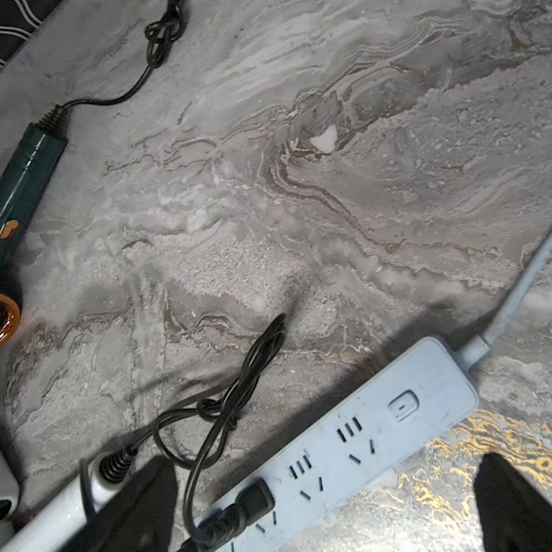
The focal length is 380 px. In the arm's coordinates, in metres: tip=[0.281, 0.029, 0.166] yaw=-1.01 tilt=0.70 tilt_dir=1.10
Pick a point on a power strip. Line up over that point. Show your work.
Power strip: at (425, 400)
Spot straight below the gripper: (422, 386)
Error right in the picture ~ 0.002 m
Error up in the picture ~ -0.007 m
Picture right, in the arm's axes = (cos(yaw), sin(yaw)) = (cos(-1.01), sin(-1.01)) = (0.532, -0.847)
Picture up, in the arm's axes = (-sin(yaw), cos(yaw)) = (0.847, 0.532)
Move = error right * picture right + error up * picture up = 0.002 * (0.532, -0.847) + (-0.007) * (0.847, 0.532) = (-0.005, -0.005) m
Target = tip + move = (0.281, 0.029) + (-0.005, -0.005) = (0.276, 0.024) m
Length of the move = sqrt((-0.005)**2 + (-0.005)**2) = 0.007 m
Lined up already (within 0.02 m)? 0.007 < 0.02, so yes
